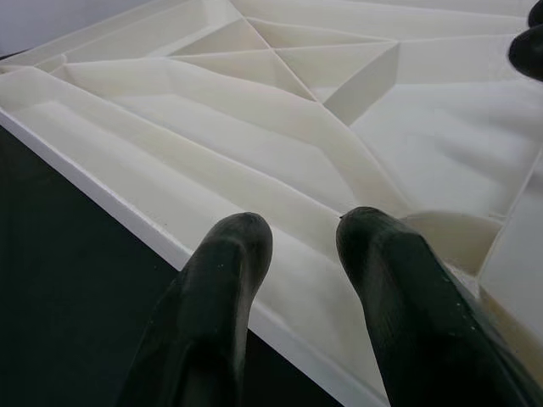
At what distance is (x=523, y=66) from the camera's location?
0.131 metres

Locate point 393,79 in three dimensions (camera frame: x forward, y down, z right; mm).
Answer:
(246, -88, 82)

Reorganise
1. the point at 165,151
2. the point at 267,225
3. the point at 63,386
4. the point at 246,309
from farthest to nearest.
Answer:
the point at 165,151
the point at 63,386
the point at 267,225
the point at 246,309

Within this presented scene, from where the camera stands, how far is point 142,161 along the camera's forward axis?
21.0 cm

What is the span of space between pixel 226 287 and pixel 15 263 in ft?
0.680

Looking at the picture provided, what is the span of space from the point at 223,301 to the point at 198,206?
124 mm

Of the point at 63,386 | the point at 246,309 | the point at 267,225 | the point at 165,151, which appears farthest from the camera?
the point at 165,151

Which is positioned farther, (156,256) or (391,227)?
(156,256)

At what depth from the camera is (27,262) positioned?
0.670 ft

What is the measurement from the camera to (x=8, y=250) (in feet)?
0.700

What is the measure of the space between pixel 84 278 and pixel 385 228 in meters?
0.174

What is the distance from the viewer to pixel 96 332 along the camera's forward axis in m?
0.168

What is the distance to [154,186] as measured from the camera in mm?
193

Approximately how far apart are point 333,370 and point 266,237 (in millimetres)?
43

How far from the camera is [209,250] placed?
0.071 metres

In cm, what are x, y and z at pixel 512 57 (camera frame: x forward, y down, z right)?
(13.5, -5.7, 9.0)

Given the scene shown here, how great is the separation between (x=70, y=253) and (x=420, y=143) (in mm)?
214

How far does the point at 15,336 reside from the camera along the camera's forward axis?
6.86 inches

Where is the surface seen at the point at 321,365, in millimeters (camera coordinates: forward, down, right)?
(100, 47, 13)

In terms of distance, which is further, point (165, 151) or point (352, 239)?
point (165, 151)

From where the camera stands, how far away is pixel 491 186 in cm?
17.1

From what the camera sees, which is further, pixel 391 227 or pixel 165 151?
pixel 165 151

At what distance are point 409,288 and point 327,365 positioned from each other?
50mm
